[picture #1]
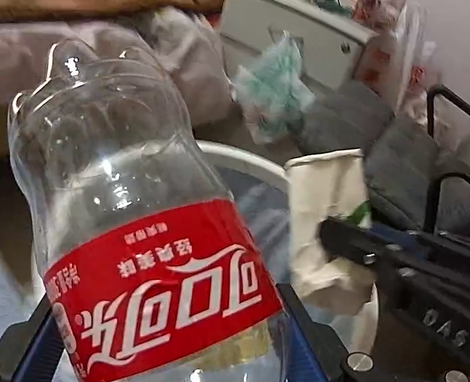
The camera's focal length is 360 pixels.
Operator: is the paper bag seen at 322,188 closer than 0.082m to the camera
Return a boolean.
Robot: False
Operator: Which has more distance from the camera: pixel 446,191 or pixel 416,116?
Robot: The farther one is pixel 416,116.
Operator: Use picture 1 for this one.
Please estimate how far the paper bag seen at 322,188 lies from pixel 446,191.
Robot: approx 0.395m
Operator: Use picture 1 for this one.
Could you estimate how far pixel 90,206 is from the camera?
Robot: Maybe 0.091m.
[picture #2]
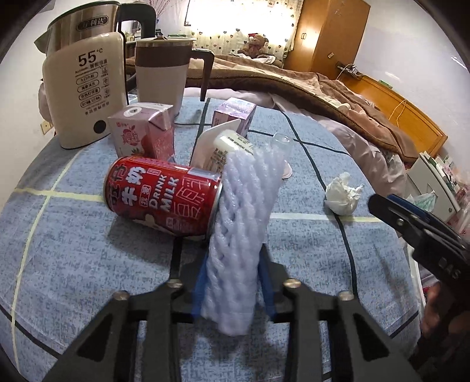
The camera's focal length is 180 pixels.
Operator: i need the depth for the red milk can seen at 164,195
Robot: 0.104m or so.
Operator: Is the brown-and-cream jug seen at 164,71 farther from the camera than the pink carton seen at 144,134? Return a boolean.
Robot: True
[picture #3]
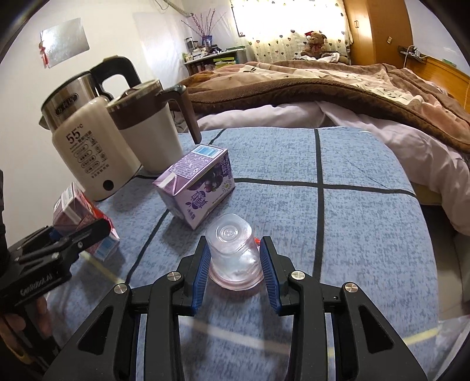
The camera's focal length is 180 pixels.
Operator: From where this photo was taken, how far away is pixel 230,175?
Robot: 0.188m, roughly.
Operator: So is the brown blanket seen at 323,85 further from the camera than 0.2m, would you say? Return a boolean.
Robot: True
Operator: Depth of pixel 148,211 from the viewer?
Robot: It's roughly 0.208m from the lens.
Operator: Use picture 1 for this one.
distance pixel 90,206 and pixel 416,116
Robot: About 1.095m.
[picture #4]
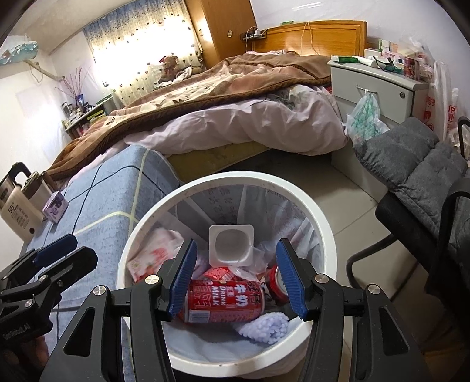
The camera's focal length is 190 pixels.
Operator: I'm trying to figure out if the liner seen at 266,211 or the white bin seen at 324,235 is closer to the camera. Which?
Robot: Pretty sure it's the white bin.
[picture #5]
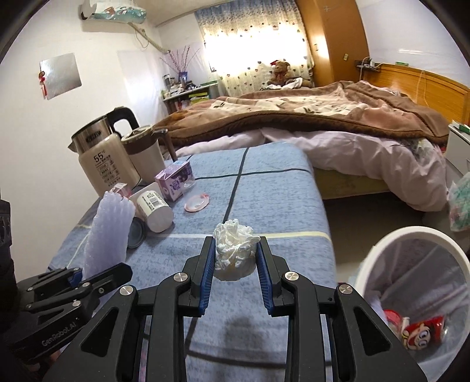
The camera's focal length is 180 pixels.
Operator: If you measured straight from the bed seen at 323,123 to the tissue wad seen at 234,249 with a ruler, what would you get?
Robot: The distance is about 0.586m.
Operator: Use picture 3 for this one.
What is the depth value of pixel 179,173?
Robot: Somewhere near 0.154m.
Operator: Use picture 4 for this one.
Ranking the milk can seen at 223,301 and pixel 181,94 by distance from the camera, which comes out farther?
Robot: Pixel 181,94 is more distant.
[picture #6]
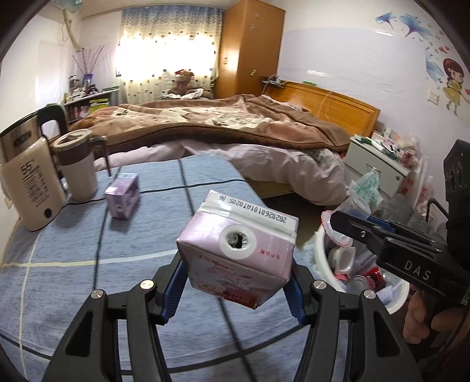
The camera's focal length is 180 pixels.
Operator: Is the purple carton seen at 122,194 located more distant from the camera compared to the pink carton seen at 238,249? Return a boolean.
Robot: True
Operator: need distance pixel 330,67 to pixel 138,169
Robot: 1.853m
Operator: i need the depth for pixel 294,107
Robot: I'd estimate 1.468m.
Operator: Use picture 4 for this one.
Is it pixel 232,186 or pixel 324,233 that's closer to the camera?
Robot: That's pixel 324,233.
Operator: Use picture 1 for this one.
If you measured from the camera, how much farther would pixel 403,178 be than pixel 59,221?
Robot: 0.446m.
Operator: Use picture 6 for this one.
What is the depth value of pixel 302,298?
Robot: Close to 0.070m.
